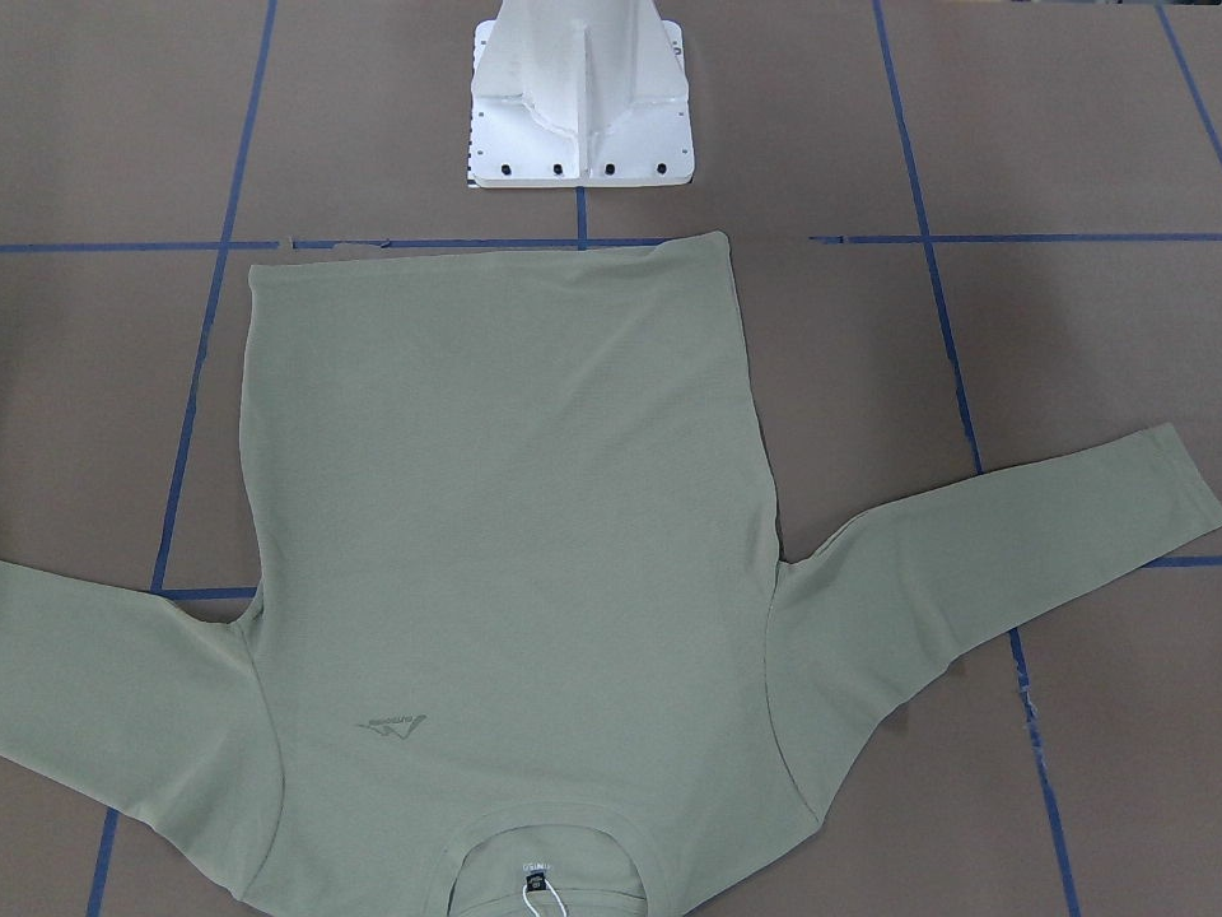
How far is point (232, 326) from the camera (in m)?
0.929
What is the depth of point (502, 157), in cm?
102.4
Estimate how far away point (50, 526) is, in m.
0.830
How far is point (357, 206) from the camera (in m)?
1.009
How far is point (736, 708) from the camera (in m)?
0.783
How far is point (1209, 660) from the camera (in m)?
0.825
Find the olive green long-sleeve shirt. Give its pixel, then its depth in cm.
(526, 608), 81.4 cm
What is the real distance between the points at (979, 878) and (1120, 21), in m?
1.112
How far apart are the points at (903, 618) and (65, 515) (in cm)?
80.1
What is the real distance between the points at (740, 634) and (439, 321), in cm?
45.5
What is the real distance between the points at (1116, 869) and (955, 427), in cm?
42.8
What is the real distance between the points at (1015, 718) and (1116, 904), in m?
0.162
